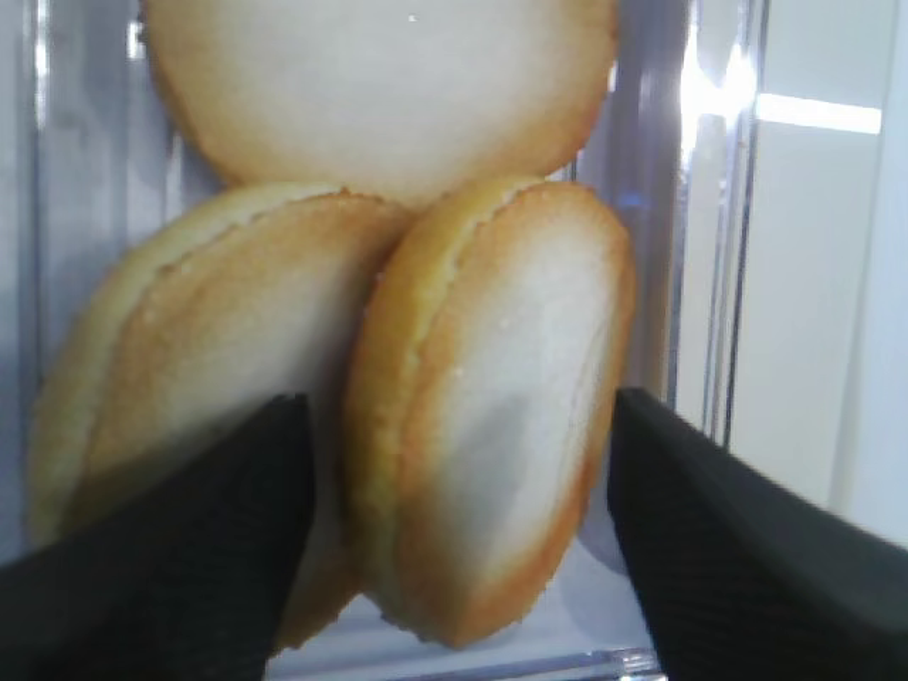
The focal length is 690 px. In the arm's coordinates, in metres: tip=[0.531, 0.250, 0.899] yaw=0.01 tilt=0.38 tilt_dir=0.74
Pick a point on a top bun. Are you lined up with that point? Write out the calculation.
Top bun: pixel (402, 100)
Going straight down, the gripper lands at: (461, 468)
Offset right in the picture ~ -0.002 m
Offset up in the picture ~ 0.068 m
Picture right, in the arm's axes = (cos(yaw), sin(yaw)) = (cos(0.01), sin(0.01)) = (1.000, 0.010)
Picture up, in the arm's axes = (-sin(yaw), cos(yaw)) = (-0.010, 1.000)
Move = offset right * picture right + offset up * picture up = -0.002 * (1.000, 0.010) + 0.068 * (-0.010, 1.000) = (-0.003, 0.068) m
New position = tip + move = (0.531, 0.250) + (-0.003, 0.068) = (0.528, 0.318) m
Distance to move = sqrt((-0.003)**2 + 0.068**2) = 0.068 m
Lined up (within 0.02 m)? 0.068 >= 0.02, so no
